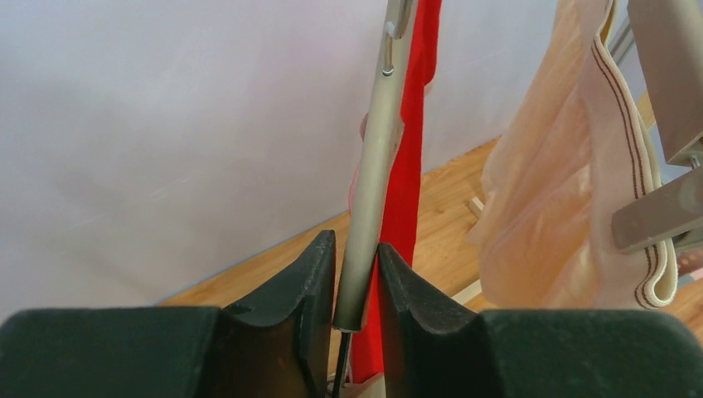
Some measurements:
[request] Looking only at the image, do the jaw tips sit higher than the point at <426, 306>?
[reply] Yes.
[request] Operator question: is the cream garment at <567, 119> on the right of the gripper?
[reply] Yes.
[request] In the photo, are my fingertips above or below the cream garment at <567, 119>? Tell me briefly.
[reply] The fingertips appear below the cream garment at <567, 119> in the photo.
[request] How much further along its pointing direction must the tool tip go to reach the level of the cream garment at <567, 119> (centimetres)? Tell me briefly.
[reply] Roughly 11.4 centimetres.
